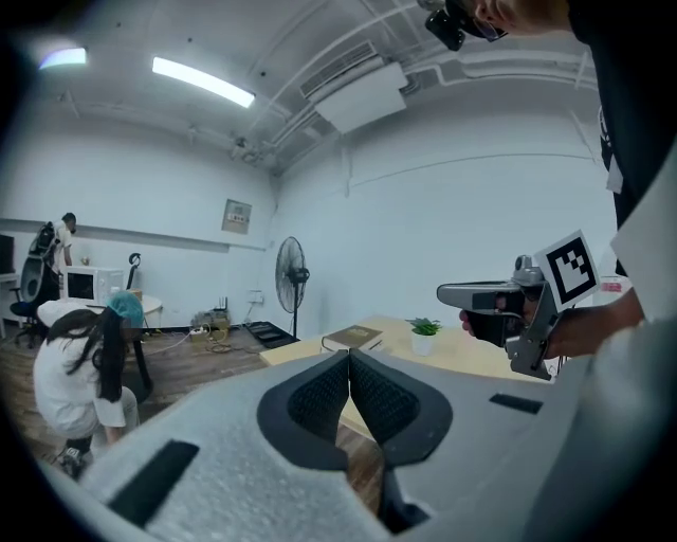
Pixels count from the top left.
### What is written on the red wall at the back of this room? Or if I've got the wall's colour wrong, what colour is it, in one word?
White

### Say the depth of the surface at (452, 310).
1.07 m, roughly.

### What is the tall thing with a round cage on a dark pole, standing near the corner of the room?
A standing fan

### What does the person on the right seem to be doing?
They seem to be holding a hand-held gripper over a table.

